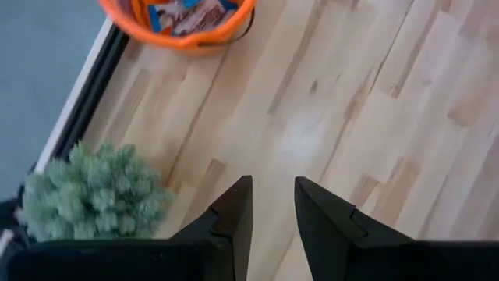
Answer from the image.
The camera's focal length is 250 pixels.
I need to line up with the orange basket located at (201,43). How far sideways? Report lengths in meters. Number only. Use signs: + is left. 0.059
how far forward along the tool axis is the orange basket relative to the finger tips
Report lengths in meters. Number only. 0.163
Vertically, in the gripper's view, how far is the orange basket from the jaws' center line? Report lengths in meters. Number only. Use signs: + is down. -0.063
